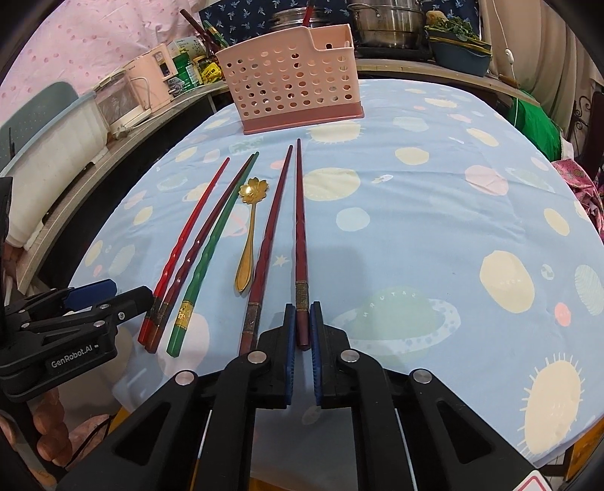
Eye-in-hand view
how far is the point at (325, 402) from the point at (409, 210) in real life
14.3 cm
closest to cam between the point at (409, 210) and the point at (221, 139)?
the point at (409, 210)
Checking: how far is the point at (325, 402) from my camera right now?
6.0 cm
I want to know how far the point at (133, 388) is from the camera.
11.2 cm
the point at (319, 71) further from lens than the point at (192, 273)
yep
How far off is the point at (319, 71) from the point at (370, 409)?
32.6 cm
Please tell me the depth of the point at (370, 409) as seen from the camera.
4.9 cm
